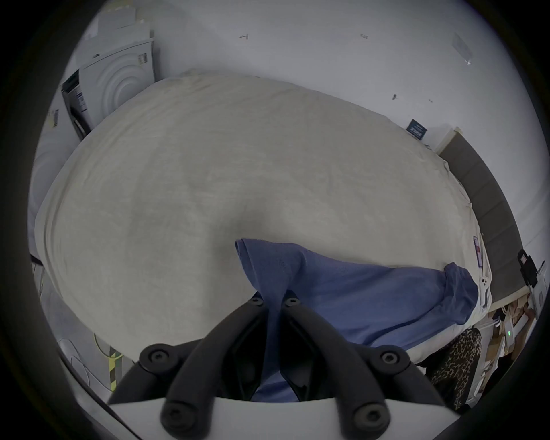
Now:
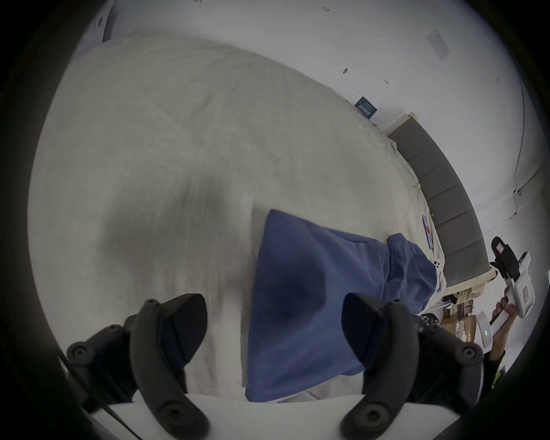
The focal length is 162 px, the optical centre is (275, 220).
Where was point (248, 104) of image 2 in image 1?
[352, 174]
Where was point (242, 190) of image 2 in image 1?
[370, 251]
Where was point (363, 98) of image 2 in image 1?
[413, 121]
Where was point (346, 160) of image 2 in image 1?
[416, 207]
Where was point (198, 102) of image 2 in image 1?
[323, 178]
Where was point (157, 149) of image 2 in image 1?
[319, 227]
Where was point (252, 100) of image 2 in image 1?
[353, 168]
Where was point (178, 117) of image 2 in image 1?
[319, 195]
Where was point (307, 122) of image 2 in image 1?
[388, 179]
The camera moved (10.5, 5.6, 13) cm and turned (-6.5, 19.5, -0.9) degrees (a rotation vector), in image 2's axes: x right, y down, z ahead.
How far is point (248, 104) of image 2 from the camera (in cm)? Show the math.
Match in image 1: (352, 174)
Lens distortion: too large to triangulate
Depth ≈ 22.9 cm
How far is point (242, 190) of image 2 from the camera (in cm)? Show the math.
Match in image 1: (370, 251)
Lens distortion: too large to triangulate
Depth ≈ 16.2 cm
